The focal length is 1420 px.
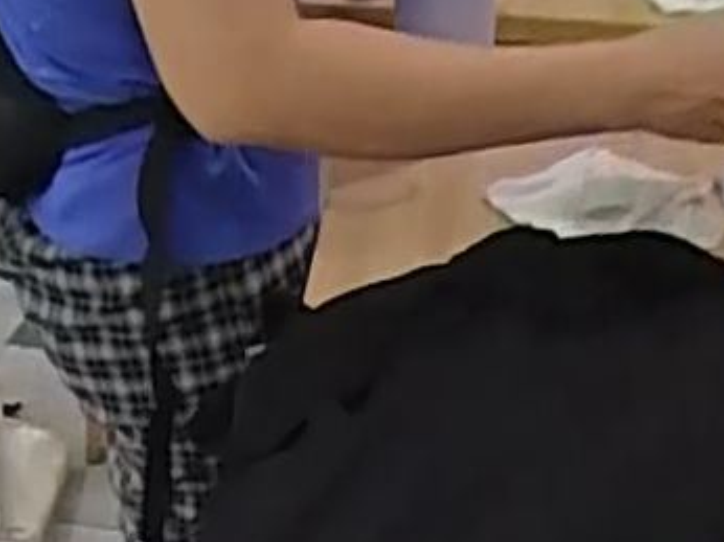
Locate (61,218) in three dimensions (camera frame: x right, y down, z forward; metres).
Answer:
(-0.200, -0.035, 0.948)

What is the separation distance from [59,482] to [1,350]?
302 mm

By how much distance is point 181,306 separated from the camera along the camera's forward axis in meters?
0.936

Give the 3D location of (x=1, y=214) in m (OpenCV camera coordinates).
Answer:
(-0.246, -0.038, 0.970)

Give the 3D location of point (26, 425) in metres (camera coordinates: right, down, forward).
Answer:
(-0.462, 0.213, 1.942)

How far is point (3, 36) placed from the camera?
2.908 ft

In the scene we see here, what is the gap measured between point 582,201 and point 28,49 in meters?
0.426

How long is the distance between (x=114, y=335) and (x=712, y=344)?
1.303ft

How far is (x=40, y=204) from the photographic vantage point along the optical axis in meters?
0.942

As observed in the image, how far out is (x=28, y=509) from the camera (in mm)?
1898

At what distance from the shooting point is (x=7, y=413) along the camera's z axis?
2.001 metres

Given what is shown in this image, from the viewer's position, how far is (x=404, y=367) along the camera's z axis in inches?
30.95

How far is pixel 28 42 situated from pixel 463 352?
335 millimetres

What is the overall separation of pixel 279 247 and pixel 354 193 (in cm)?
13.7

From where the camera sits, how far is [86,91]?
875mm

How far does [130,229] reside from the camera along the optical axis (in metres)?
0.917

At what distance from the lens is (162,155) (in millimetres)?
901
